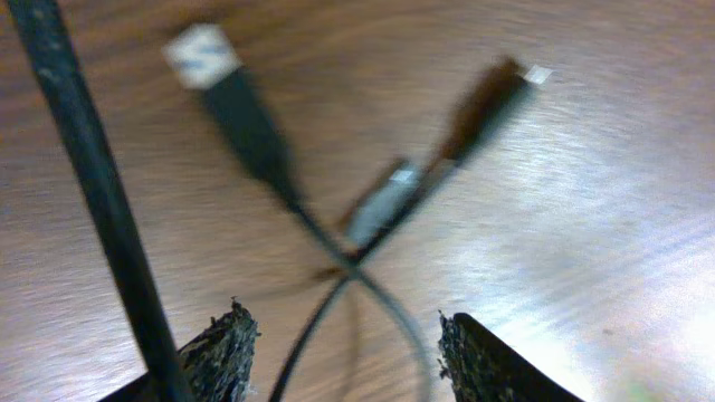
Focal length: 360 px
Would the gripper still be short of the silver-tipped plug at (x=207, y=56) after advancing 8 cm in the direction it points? No.
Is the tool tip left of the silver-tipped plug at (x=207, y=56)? No.
